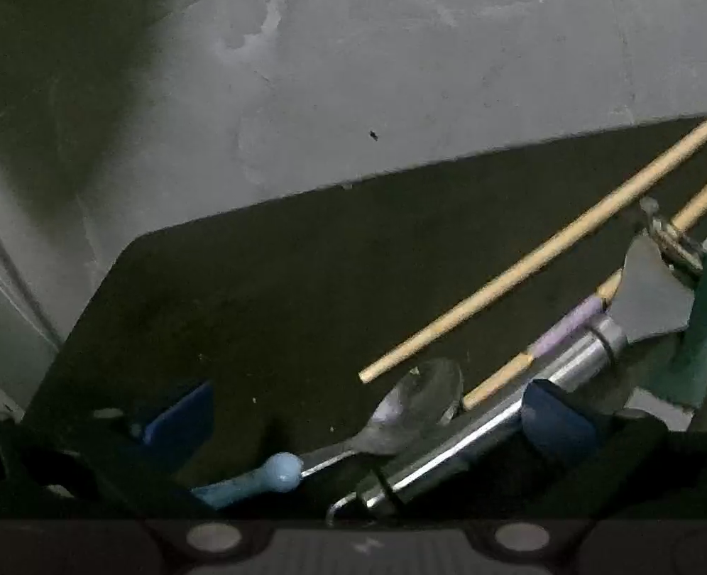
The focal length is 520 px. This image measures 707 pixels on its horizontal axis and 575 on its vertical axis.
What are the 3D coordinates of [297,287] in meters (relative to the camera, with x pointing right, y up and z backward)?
(-0.028, 0.000, -0.260)

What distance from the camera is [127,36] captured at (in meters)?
0.270

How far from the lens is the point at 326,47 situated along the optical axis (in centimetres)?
26.3

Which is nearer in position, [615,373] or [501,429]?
[501,429]

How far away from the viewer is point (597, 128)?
266 mm

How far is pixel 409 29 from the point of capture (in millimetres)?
249

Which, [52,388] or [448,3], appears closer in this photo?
[448,3]

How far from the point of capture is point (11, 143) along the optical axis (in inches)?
13.40

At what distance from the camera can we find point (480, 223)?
0.245 meters

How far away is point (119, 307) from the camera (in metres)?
0.315

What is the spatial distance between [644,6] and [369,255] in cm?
19.6

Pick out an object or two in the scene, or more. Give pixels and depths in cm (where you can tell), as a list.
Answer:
- black table (256, 276): 28.1 cm
- light-blue handle (251, 483)

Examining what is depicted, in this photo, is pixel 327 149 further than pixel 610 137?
Yes

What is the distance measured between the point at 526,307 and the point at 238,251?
0.176 m

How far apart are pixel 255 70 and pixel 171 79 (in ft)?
0.186

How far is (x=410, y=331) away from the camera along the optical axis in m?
0.212

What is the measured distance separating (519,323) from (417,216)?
95 millimetres

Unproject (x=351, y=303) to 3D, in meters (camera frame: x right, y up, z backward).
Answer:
(-0.001, -0.007, -0.238)
